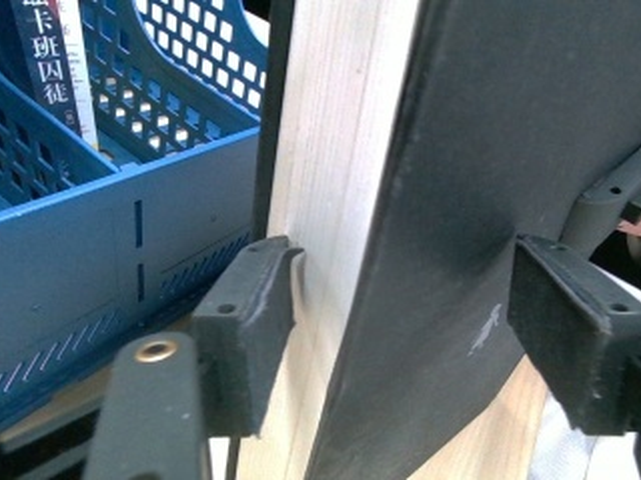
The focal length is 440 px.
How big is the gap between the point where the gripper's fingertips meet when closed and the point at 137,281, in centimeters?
13.7

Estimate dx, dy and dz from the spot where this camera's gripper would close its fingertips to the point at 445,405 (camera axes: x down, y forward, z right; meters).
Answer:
(0.058, 0.056, 0.030)

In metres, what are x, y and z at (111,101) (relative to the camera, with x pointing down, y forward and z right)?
(-0.094, 0.308, -0.141)

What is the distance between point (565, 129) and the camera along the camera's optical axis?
0.09 meters

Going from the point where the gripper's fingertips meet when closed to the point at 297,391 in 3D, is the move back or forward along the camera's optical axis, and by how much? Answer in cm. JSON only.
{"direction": "back", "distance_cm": 2.2}

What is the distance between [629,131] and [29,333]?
0.708ft

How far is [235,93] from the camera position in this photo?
1.163 ft

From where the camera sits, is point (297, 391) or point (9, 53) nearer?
point (297, 391)

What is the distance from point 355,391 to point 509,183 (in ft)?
0.20

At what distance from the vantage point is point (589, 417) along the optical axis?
71 millimetres

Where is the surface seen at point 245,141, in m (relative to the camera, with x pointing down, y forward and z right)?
(-0.046, 0.207, -0.034)

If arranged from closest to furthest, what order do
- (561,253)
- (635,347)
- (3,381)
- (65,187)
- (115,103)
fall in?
(635,347)
(561,253)
(3,381)
(65,187)
(115,103)

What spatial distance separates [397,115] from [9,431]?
0.20m

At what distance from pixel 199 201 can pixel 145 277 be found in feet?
0.14

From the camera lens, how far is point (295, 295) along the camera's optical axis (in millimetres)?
85

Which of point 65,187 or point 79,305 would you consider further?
point 65,187

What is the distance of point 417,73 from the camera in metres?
0.06

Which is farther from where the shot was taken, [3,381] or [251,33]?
[251,33]

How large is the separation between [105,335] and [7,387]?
0.04 metres

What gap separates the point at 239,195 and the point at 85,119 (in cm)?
8.0

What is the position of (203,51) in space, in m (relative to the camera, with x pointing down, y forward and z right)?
(-0.151, 0.356, -0.092)

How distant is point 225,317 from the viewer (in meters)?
0.07

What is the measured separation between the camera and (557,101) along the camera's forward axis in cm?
8.4

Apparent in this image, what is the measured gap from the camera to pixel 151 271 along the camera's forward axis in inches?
8.14

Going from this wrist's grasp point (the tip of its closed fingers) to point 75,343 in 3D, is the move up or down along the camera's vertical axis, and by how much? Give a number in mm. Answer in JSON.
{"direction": "down", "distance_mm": 36}

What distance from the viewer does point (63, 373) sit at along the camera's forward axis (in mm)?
196

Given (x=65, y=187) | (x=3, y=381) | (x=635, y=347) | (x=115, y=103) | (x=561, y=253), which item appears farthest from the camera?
(x=115, y=103)
